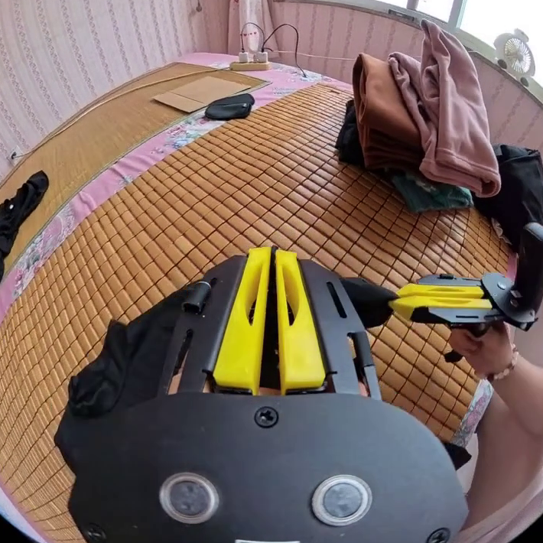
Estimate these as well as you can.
Question: depth of the surface at x=380, y=137
1) 33 mm
2) 70 mm
3) 316 mm
4) 149 mm
Answer: 3

Question: Between the surface at x=365, y=119 and the surface at x=399, y=185, how far is it?
1) 264 mm
2) 400 mm
3) 174 mm
Answer: 3

Question: Tell me how far into the scene the surface at x=399, y=185 sits, measured from the camera.
1) 687 mm
2) 228 mm
3) 396 mm
Answer: 3

Question: Give me the depth of the surface at x=365, y=119.
1) 65 mm
2) 292 mm
3) 138 mm
Answer: 2

Question: What depth would a depth sensor at the camera report for the surface at x=152, y=301?
1) 742 mm
2) 338 mm
3) 1626 mm
4) 3564 mm
Answer: 2

Question: From where this photo was taken, how far away is the surface at x=406, y=260?
1) 361 mm
2) 645 mm
Answer: 1

Question: Can you tell me which is farther away, the surface at x=409, y=239 or the surface at x=330, y=331?
1) the surface at x=330, y=331
2) the surface at x=409, y=239
Answer: 2

